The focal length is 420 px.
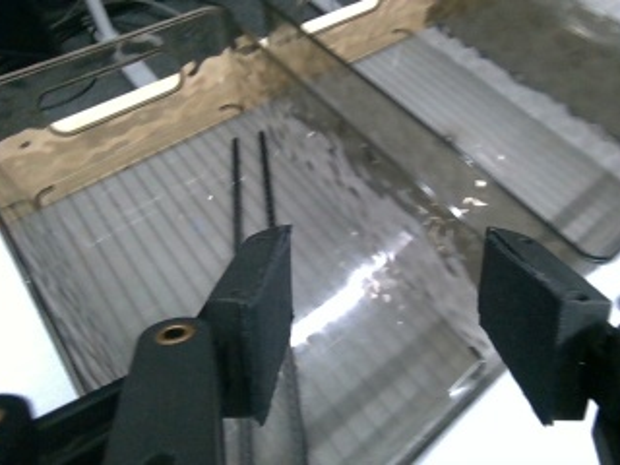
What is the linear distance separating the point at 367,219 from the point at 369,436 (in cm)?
11.8

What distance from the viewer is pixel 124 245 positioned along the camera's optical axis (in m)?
0.27

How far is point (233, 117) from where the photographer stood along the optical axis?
32.0 cm

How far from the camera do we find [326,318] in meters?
0.23

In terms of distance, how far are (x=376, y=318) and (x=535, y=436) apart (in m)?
0.10

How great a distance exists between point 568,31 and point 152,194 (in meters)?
0.34

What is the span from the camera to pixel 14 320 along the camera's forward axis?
0.24 m

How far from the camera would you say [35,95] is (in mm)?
252

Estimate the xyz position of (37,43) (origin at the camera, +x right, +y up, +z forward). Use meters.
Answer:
(-0.780, 0.546, 1.279)

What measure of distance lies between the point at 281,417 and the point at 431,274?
0.348ft

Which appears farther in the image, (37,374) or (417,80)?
(417,80)

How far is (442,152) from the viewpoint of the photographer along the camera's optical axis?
0.693ft

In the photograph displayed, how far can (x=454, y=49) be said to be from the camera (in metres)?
0.36

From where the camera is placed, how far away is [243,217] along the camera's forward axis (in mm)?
272

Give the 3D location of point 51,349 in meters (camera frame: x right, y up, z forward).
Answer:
(-0.135, -0.062, 0.233)

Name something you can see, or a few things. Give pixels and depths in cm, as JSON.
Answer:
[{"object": "chopsticks", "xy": [237, 192], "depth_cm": 28.2}]

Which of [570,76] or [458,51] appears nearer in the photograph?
[570,76]

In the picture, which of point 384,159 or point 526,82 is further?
point 526,82
